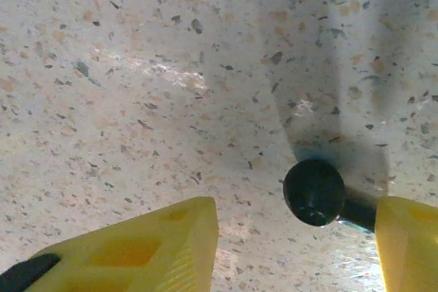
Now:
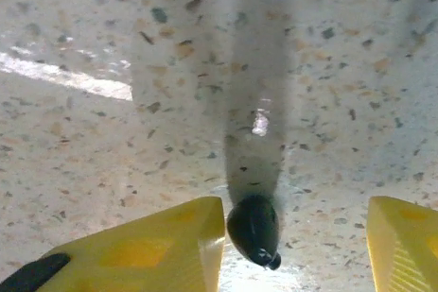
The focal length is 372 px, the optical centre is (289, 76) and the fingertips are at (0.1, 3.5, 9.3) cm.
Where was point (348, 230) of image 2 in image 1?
out of view
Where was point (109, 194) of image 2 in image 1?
[237, 155]
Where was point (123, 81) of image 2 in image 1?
[247, 31]
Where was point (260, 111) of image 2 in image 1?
[385, 57]
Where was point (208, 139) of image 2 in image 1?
[331, 92]
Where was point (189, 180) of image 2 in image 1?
[313, 140]
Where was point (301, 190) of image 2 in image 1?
[436, 154]
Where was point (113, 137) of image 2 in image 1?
[240, 92]
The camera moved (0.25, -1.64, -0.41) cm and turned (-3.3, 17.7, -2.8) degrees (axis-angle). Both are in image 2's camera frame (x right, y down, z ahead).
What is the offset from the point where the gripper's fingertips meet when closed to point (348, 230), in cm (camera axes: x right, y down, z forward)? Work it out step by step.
In image 1: out of view, so can't triangulate
Depth by eye ~ 11.1 cm
Right of the camera = (x - centre x) * depth / focal length = (348 - 289) * 11.1 / 372 = 1.8 cm
Down from the camera = (y - centre y) * depth / focal length = (230 - 76) * 11.1 / 372 = 4.6 cm
From the fingertips = (right, down, depth) - fingertips = (1.8, 4.6, 11.1) - (0.1, 3.5, 9.3) = (1.7, 1.1, 1.8) cm
Between the fingers? no
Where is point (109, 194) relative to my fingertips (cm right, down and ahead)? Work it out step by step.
In image 1: (237, 155)
Lens distortion: small
Without the rotation = (237, 155) rotated by (3.3, -17.7, 2.8) degrees = (108, 134)
Disparity in y = 134 - 194 = -60 px
Pixels from centre = 134 - 76 = 58 px
Depth = (focal length * move down - pixels from centre * move ahead) / disparity = (372 * (-1.64) - 58 * (-0.41)) / (-60) = (-610.08 - (-23.78)) / (-60) = -586.3 / (-60) = 9.8 cm
Right of the camera = (x - centre x) * depth / focal length = (109 - 289) * 9.8 / 372 = -4.7 cm
Down from the camera = (y - centre y) * depth / focal length = (194 - 76) * 9.8 / 372 = 3.1 cm
From the fingertips = (right, down, depth) - fingertips = (-4.7, 3.1, 9.8) - (0.1, 3.5, 9.3) = (-4.8, -0.4, 0.5) cm
Between the fingers? maybe
